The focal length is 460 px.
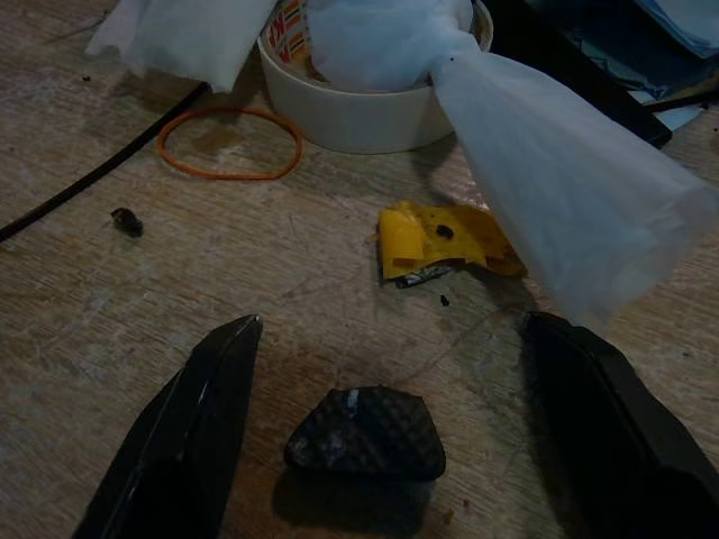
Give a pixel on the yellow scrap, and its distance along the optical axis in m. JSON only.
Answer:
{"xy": [433, 240], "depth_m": 0.120}

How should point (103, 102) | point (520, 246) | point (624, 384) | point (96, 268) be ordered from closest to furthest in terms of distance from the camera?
point (624, 384)
point (520, 246)
point (96, 268)
point (103, 102)

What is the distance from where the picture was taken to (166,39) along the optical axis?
14.3 centimetres

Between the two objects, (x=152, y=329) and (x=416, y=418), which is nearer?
(x=416, y=418)

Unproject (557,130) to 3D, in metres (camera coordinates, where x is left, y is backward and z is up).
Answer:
(-0.044, -0.100, 0.030)

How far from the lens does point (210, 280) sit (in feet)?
0.41

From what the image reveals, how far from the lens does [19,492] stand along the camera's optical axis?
3.83 inches

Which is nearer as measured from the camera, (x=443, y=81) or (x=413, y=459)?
(x=413, y=459)

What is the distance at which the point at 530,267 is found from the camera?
107 mm

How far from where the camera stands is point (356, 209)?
0.449 feet

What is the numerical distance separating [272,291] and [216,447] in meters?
0.05

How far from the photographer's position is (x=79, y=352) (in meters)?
0.12

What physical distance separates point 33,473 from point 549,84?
148 millimetres

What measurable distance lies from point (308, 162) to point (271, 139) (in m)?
0.02

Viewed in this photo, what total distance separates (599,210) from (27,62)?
0.714 feet

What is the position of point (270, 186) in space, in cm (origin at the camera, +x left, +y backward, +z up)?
(2.8, -14.3, 2.5)

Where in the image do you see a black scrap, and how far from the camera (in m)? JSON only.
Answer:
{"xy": [367, 434], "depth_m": 0.091}

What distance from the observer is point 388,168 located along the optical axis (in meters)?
0.15

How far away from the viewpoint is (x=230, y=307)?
0.12 metres
